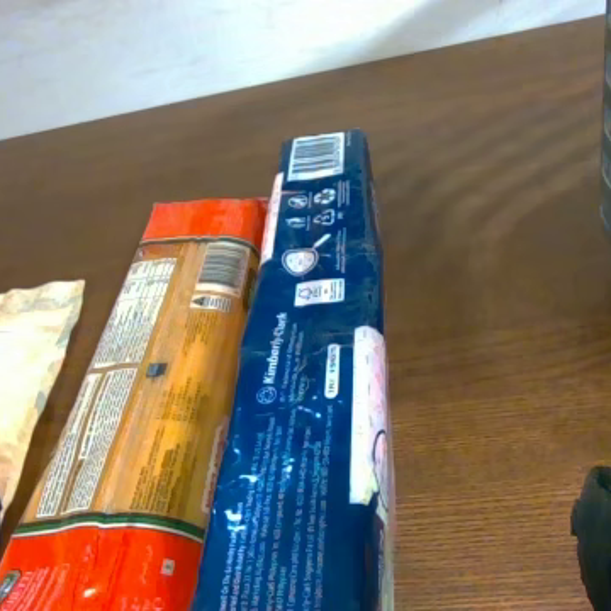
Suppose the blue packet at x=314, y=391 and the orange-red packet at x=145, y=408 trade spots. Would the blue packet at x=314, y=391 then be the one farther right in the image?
No
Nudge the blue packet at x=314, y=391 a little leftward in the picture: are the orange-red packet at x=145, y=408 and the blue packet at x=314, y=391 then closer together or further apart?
Closer together
